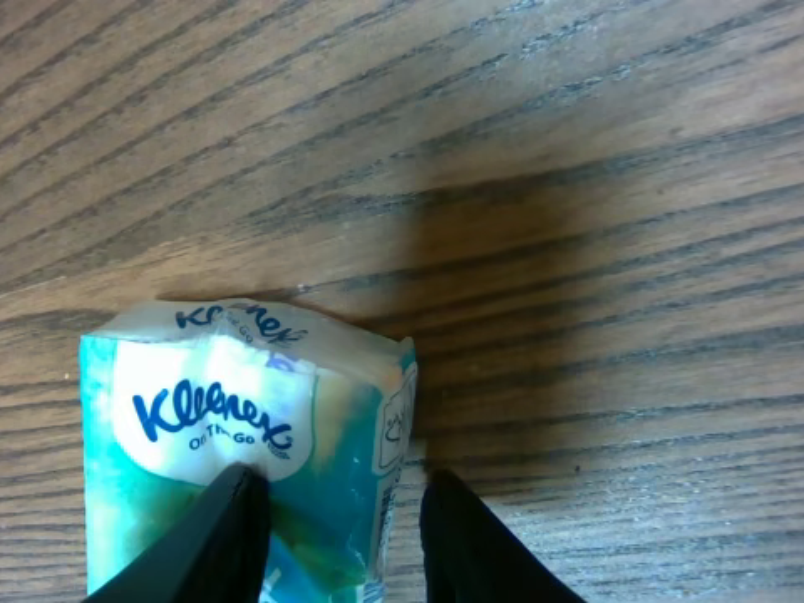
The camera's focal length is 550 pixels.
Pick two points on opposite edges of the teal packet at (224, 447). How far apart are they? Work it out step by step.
Physical span ≈ 5.4 cm
Endpoints: (84, 440), (401, 458)
Span in the image = √((401 − 84)² + (458 − 440)²) = 318 px
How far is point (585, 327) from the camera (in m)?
0.09
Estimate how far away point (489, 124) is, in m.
0.09
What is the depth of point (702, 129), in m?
0.08
